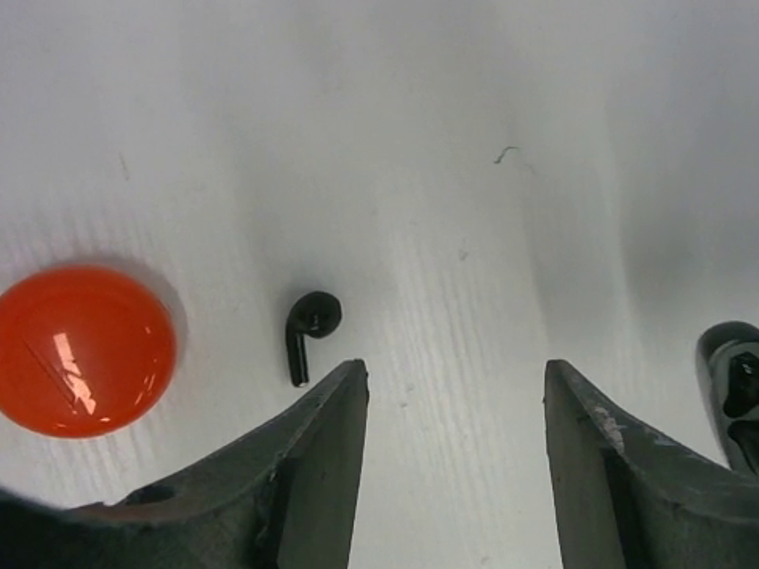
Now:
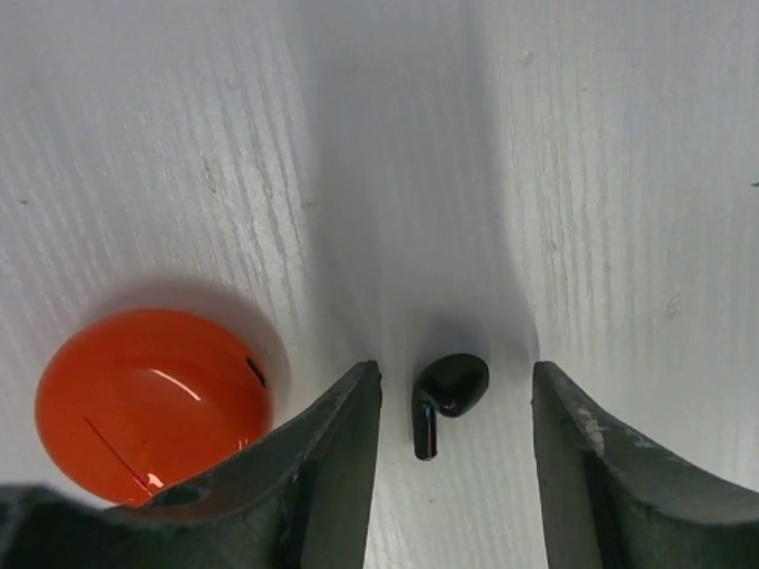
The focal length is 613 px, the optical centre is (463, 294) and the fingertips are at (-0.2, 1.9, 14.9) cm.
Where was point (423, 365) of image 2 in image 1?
[292, 302]
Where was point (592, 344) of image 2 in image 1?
[413, 280]
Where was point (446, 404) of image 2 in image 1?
[311, 327]
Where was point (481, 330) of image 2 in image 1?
[331, 273]
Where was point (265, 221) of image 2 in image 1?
[165, 199]
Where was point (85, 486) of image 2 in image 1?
[16, 414]
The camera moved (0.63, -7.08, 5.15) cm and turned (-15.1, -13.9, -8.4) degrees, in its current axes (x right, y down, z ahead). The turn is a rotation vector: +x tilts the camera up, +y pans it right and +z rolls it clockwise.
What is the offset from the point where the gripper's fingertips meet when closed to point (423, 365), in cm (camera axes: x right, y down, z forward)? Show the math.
Match in image 1: (292, 302)
Lens distortion: small
Without the rotation = (292, 302) rotated by (15.1, 13.9, 8.4) degrees = (455, 125)
Parallax in y = 125 − 365 = -240 px
Pixels from centre = 125 − 294 = -169 px
Depth = (focal length × move down − pixels from centre × move ahead) / parallax = (613 × (-7.08) − (-169) × 5.15) / (-240) = (-4340.04 − (-870.35)) / (-240) = -3469.69 / (-240) = 14.5 cm
Right of the camera = (x − centre x) × depth / focal length = (423 − 463) × 14.5 / 613 = -0.9 cm
Down from the camera = (y − centre y) × depth / focal length = (365 − 294) × 14.5 / 613 = 1.7 cm
Offset = (right, down, depth) − fingertips = (-0.9, 1.7, 14.5) − (-0.2, 1.9, 14.9) = (-0.7, -0.2, -0.4) cm
Between the fingers? yes
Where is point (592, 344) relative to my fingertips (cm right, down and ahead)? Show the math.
Match in image 1: (413, 280)
Lens distortion: small
Without the rotation = (413, 280) rotated by (15.1, 13.9, 8.4) degrees = (579, 116)
Parallax in y = 116 − 344 = -228 px
Pixels from centre = 116 − 294 = -178 px
Depth = (focal length × move down − pixels from centre × move ahead) / parallax = (613 × (-7.08) − (-178) × 5.15) / (-228) = (-4340.04 − (-916.7)) / (-228) = -3423.34 / (-228) = 15.0 cm
Right of the camera = (x − centre x) × depth / focal length = (592 − 463) × 15.0 / 613 = 3.2 cm
Down from the camera = (y − centre y) × depth / focal length = (344 − 294) × 15.0 / 613 = 1.2 cm
Offset = (right, down, depth) − fingertips = (3.2, 1.2, 15.0) − (-0.2, 1.9, 14.9) = (3.4, -0.7, 0.1) cm
Between the fingers? maybe
